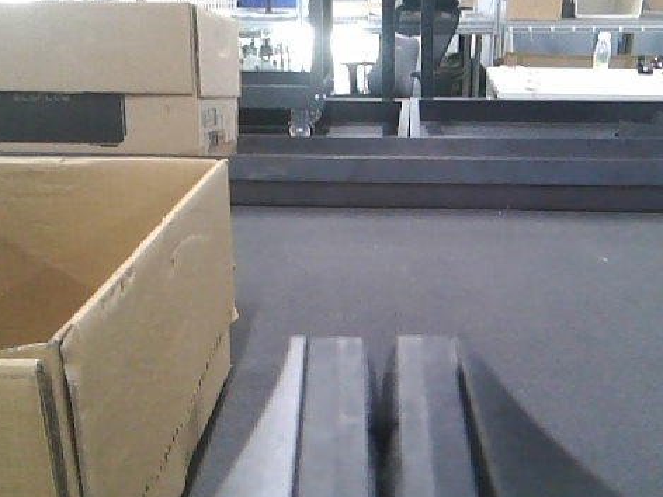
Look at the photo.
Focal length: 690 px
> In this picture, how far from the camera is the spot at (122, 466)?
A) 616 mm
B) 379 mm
B)
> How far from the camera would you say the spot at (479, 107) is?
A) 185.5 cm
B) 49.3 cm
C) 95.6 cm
A)
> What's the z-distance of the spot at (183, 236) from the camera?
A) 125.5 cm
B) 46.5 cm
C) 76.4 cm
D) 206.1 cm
B)
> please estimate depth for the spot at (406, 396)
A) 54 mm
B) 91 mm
B)
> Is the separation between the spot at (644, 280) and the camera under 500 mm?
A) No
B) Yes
A)
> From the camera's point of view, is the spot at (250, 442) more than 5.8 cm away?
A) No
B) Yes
B)
